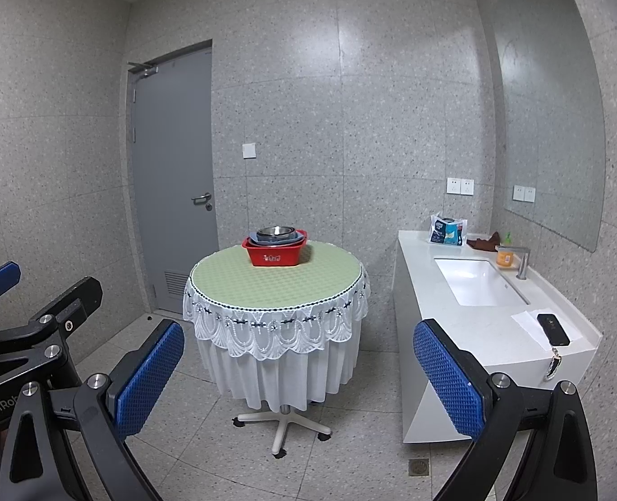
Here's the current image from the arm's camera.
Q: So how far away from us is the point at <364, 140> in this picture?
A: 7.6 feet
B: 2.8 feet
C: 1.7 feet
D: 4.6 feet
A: D
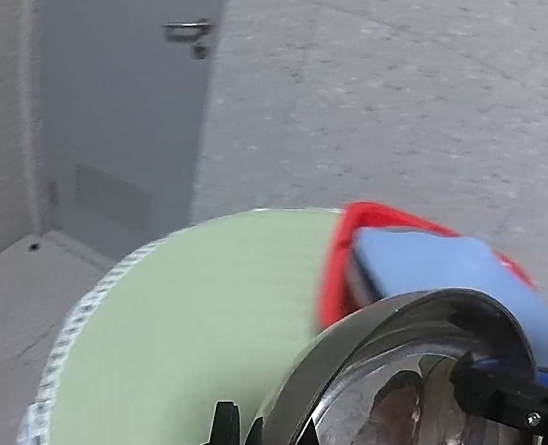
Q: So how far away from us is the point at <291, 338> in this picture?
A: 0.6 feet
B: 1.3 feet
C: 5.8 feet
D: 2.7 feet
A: B
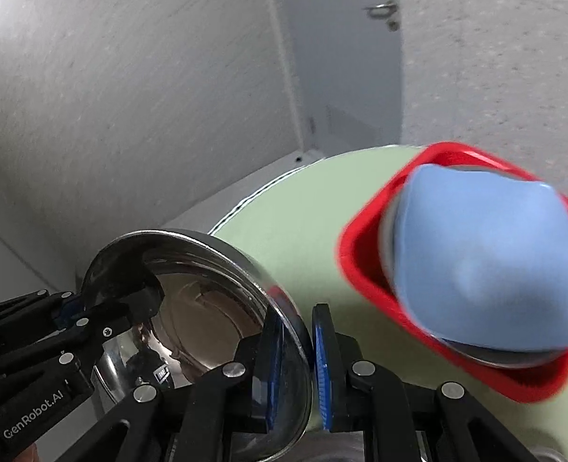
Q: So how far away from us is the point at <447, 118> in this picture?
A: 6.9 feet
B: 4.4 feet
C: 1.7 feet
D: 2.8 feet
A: D
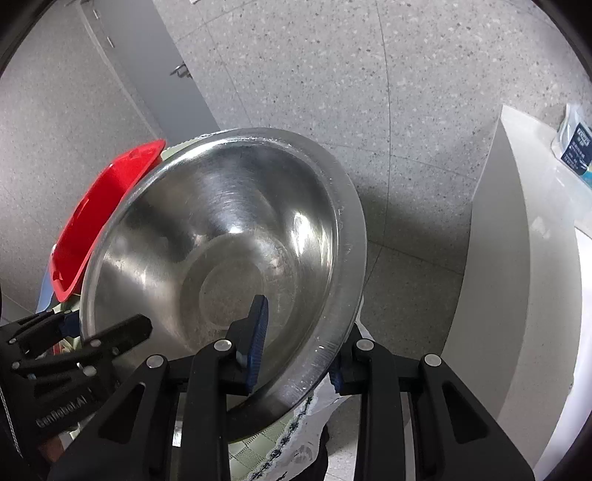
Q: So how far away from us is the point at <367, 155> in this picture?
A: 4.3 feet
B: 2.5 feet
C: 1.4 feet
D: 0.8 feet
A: B
